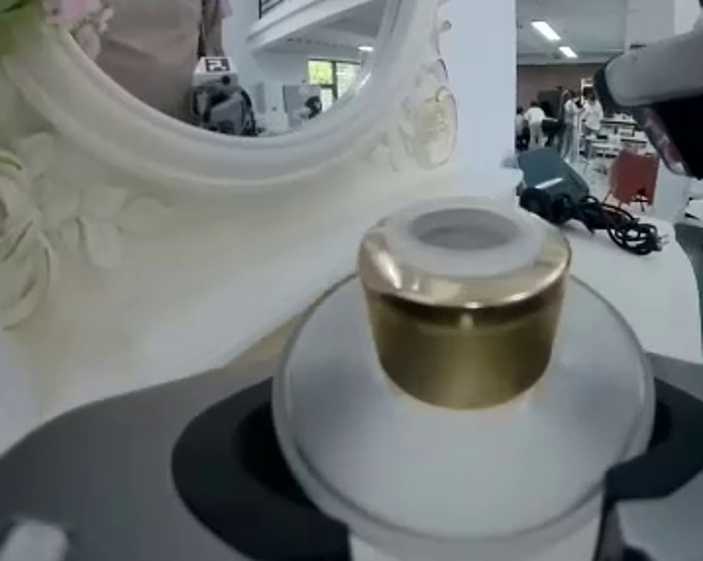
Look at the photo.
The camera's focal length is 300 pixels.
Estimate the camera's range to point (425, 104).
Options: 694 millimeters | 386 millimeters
386 millimeters
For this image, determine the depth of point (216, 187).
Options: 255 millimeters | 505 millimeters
255 millimeters
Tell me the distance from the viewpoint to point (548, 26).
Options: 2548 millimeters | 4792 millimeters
2548 millimeters
